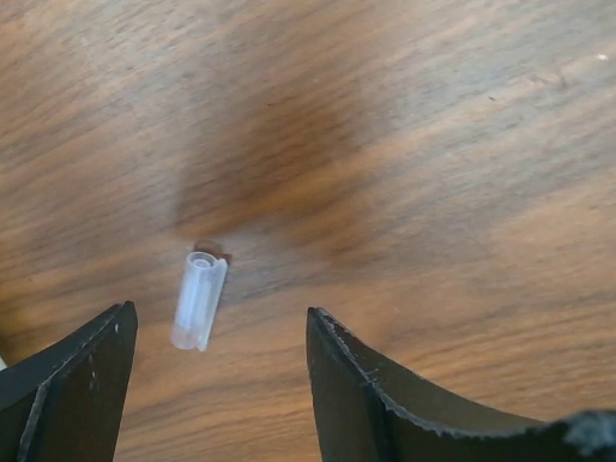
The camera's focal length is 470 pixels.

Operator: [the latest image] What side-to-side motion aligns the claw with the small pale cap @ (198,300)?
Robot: 1.0 cm to the left.
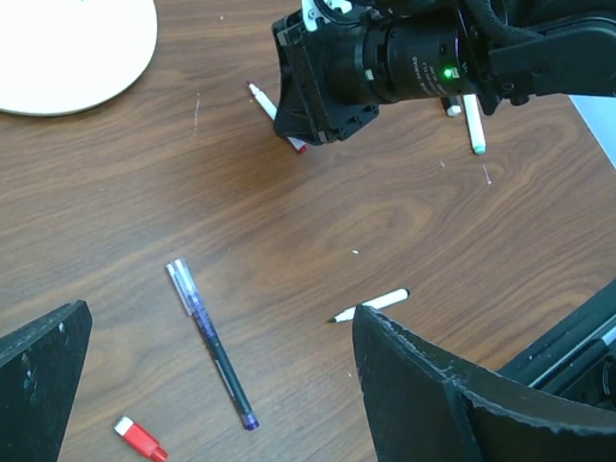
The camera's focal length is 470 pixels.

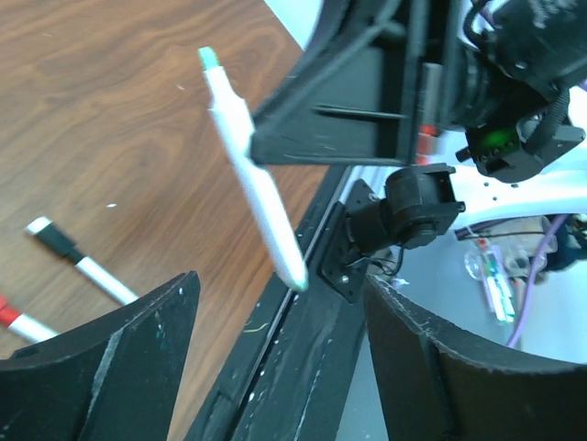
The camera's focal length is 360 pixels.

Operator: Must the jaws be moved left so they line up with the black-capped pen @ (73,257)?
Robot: Yes.
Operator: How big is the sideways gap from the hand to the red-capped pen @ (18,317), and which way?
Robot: 17.0 cm to the left.
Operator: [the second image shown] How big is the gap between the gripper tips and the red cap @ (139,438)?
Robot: 21.1 cm.
